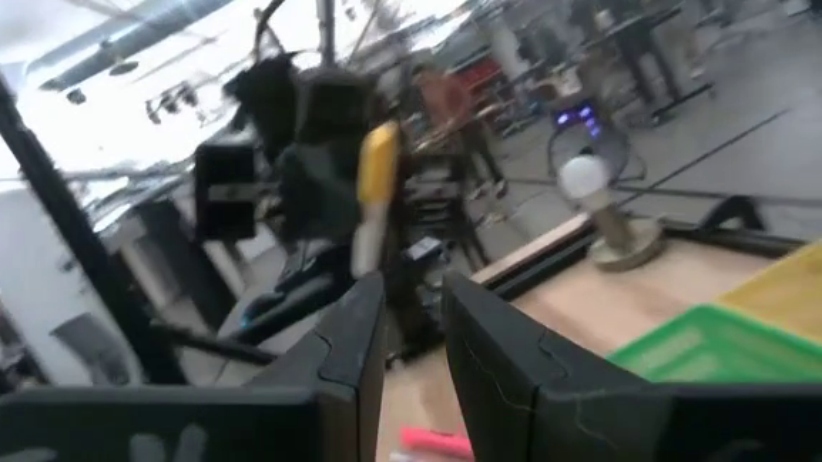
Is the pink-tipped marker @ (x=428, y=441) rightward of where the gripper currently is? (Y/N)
Y.
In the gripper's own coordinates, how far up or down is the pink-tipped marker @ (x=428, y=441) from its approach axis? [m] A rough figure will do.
0.34 m down.
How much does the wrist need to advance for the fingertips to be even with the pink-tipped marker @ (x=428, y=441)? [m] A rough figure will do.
0.27 m.
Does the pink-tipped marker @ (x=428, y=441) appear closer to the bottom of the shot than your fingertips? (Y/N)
Y.
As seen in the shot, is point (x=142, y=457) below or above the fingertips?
Below.
